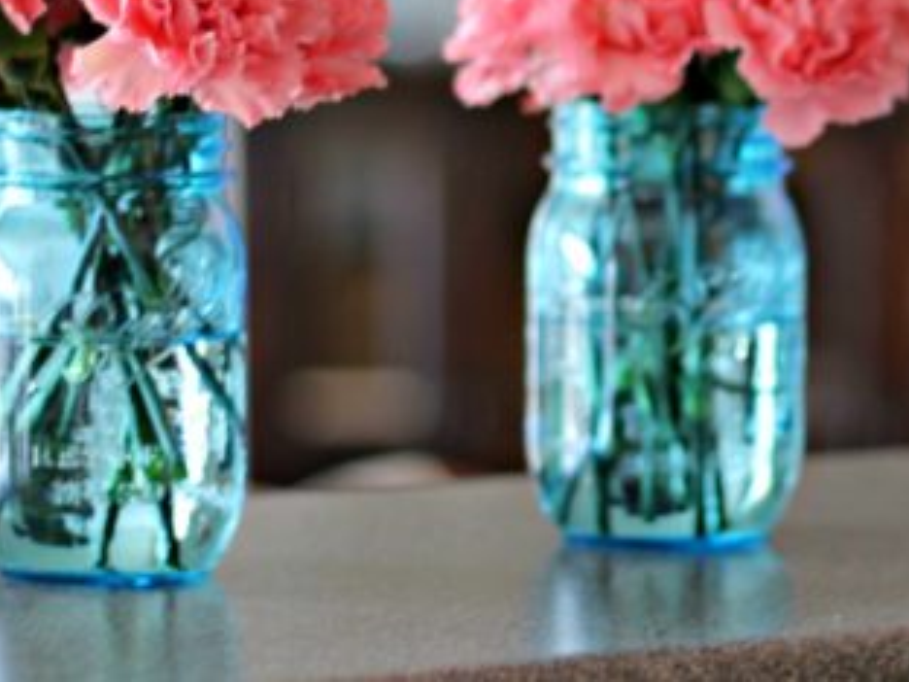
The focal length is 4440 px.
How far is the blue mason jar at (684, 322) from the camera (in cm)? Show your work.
Opposite edges: (664, 104), (664, 547)
Actual size: about 13.4 cm
Size in pixels = 547 - 104 = 443 px
Depth = focal length * actual size / size in pixels = 4440 * 13.4 / 443 = 134.3 cm
